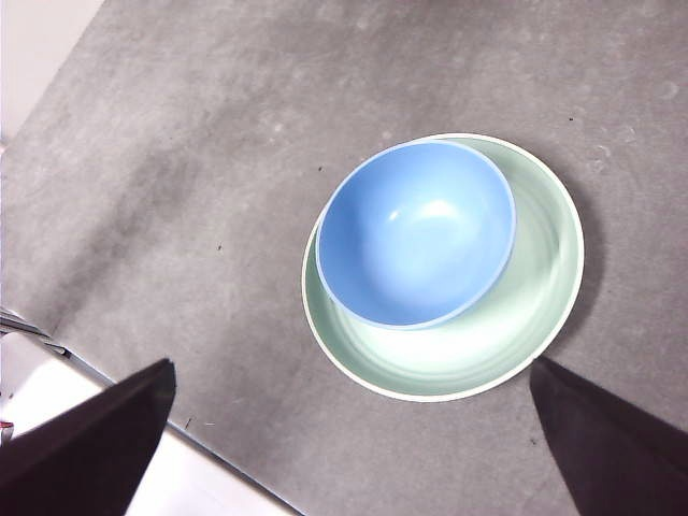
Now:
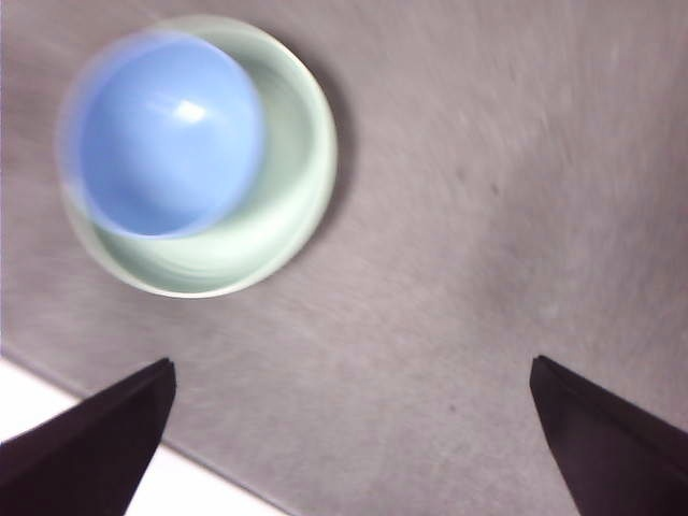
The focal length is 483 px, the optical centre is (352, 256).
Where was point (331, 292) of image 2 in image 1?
hidden
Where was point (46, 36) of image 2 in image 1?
[189, 147]
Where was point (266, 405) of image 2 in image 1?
[342, 440]
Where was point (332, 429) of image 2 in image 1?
[407, 465]
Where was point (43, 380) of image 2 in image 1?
hidden
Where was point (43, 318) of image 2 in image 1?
hidden
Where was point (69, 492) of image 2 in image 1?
on the gripper
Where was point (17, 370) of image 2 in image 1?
hidden
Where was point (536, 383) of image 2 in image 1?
on the gripper
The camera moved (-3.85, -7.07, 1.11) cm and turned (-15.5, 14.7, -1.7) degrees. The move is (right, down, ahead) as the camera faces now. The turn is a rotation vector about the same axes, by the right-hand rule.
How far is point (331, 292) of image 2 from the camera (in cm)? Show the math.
Same point in image 1: hidden, so can't triangulate
Depth: about 33.8 cm
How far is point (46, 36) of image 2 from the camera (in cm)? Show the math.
Same point in image 1: (189, 147)
Lens distortion: small
With the camera's turn undone = (189, 147) rotated by (15.5, -14.7, 1.7) degrees = (9, -41)
Parallax in y = -41 - 36 = -77 px
Pixels from centre = -41 - 256 = -297 px
Depth = (focal length * move down - pixels from centre * move ahead) / parallax = (483 * (-7.07) - (-297) * 1.11) / (-77) = (-3414.81 - (-329.67)) / (-77) = -3085.14 / (-77) = 40.1 cm
